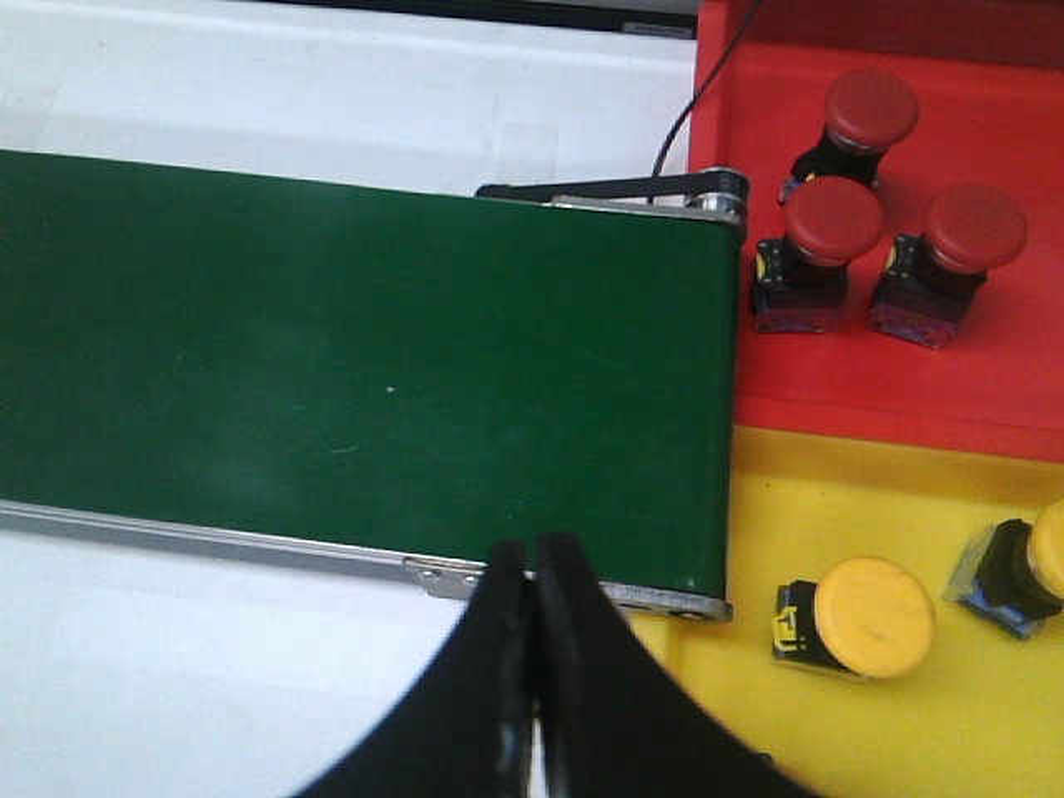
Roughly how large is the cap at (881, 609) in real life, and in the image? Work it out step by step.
True size ~ 3.7 cm
Edge pixels: (835, 656), (914, 577)
Apparent size = sqrt((914 - 835)**2 + (656 - 577)**2) = 112 px
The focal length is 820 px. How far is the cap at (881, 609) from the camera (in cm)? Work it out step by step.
Distance from the camera = focal length * true size / apparent size = 820 * 3.7 / 112 = 27.1 cm
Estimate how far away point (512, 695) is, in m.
0.076
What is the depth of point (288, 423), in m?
0.302
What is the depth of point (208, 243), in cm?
33.2
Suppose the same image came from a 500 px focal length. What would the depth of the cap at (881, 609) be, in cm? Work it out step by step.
Distance from the camera = focal length * true size / apparent size = 500 * 3.7 / 112 = 16.5 cm
